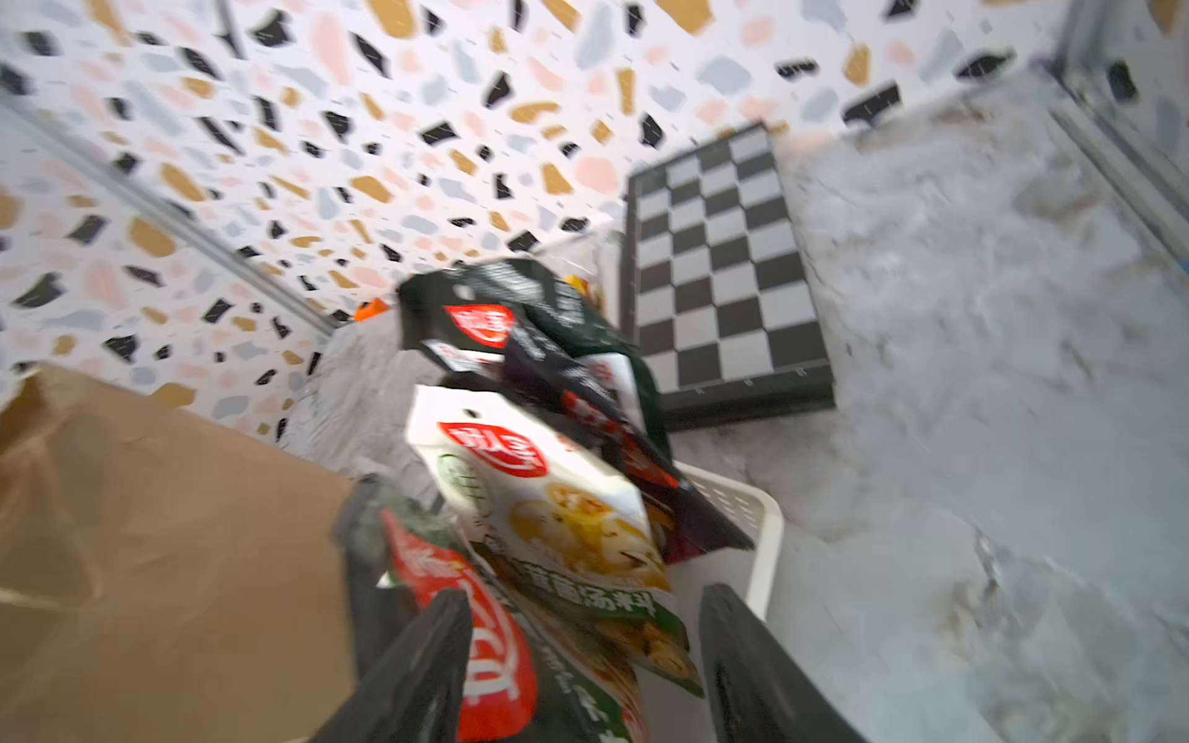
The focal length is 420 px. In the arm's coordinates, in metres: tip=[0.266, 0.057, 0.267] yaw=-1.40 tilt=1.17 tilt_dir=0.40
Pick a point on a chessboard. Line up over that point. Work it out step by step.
Chessboard: pixel (716, 300)
Going straight down, the gripper lands at: (769, 674)
Offset right in the image ≈ 0.025 m, after correcting for the viewing angle (in raw pixels, the point is left of the landing spot)
Offset up in the image ≈ 0.274 m
Image right, in the arm's axes = (cos(yaw), sin(yaw)) = (cos(-1.40), sin(-1.40)) = (0.170, -0.985)
Image up, in the arm's axes = (-sin(yaw), cos(yaw)) = (0.985, 0.170)
Move = offset right · image right + offset up · image up = 0.025 · (0.170, -0.985) + 0.274 · (0.985, 0.170) = (0.274, 0.022) m
New position = tip + move = (0.266, 0.057) + (0.274, 0.022) = (0.540, 0.079) m
Distance to move = √(0.274² + 0.022²) = 0.275 m
Lined up already (within 0.02 m)? 0.275 ≥ 0.02, so no
